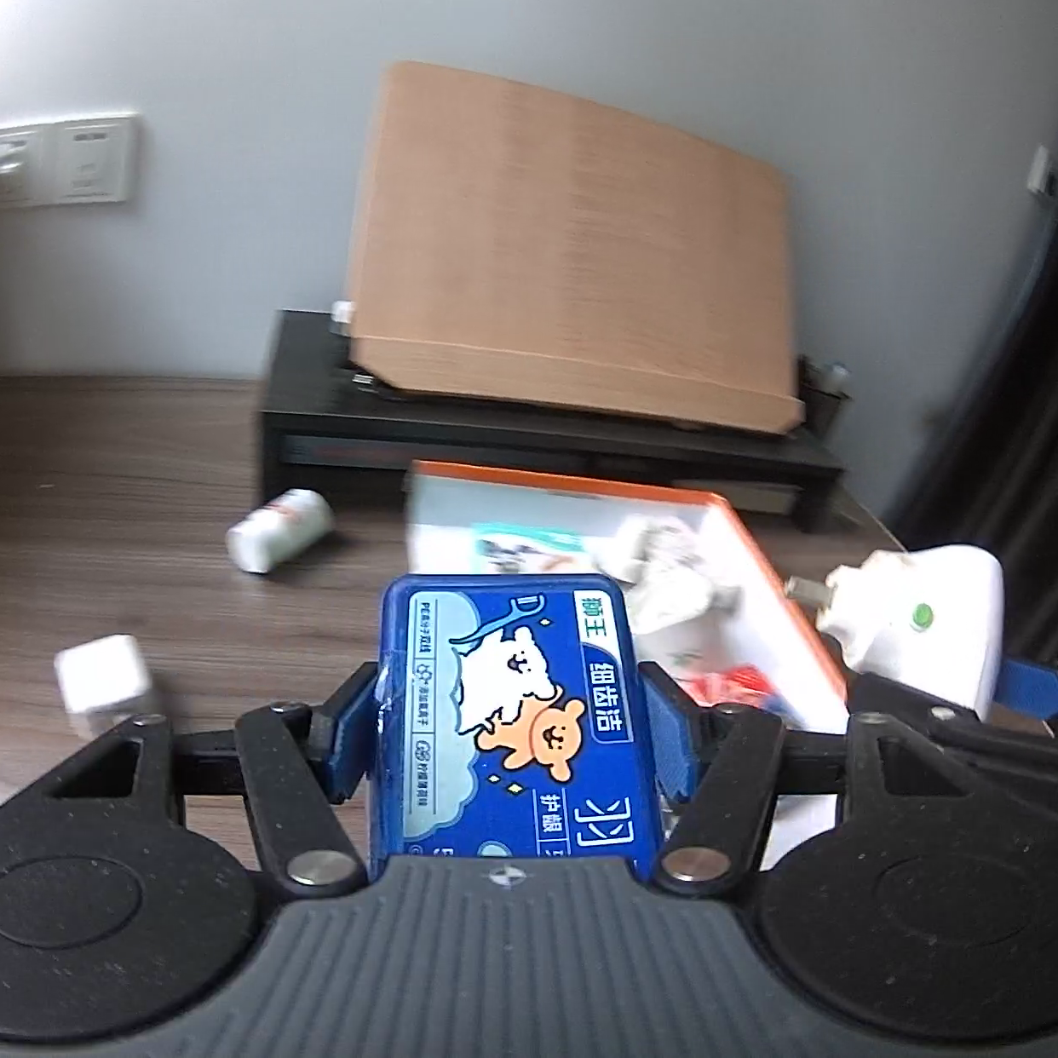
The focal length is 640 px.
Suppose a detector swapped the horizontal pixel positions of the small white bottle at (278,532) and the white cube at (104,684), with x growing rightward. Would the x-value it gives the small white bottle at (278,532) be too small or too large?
Too small.
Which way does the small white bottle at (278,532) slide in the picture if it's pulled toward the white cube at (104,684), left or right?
Left.
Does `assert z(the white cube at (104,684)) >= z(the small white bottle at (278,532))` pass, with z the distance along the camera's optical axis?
No.
